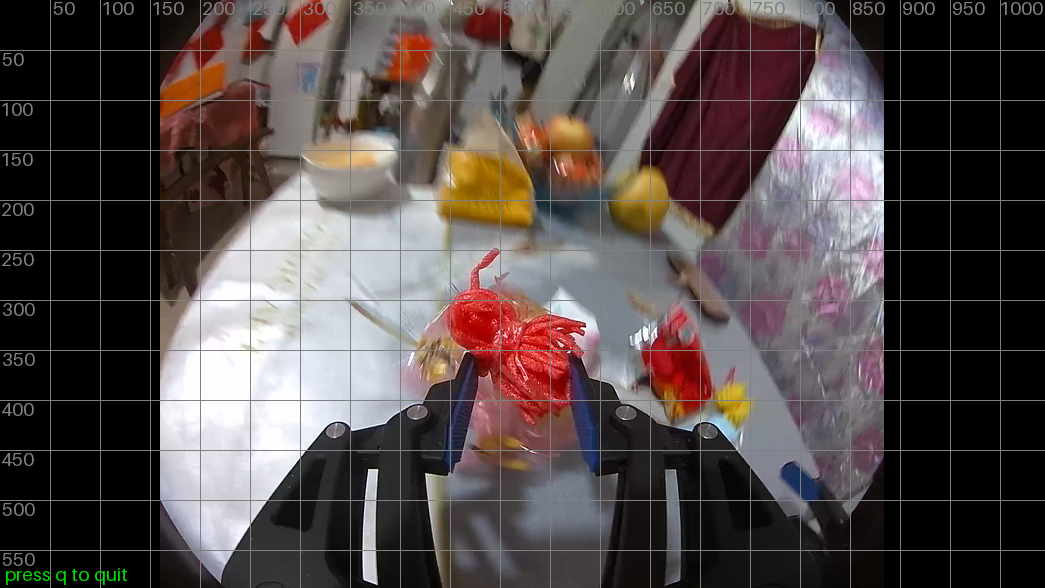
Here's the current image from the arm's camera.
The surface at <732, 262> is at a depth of 0.593 meters.
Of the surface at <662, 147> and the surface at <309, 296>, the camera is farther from the surface at <662, 147>.
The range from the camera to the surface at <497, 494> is 0.132 meters.
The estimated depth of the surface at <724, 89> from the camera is 0.585 meters.
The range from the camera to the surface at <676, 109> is 0.781 meters.
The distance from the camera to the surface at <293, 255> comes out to 0.190 meters.
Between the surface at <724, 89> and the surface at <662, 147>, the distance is 0.370 meters.
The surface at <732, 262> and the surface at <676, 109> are 0.643 meters apart.
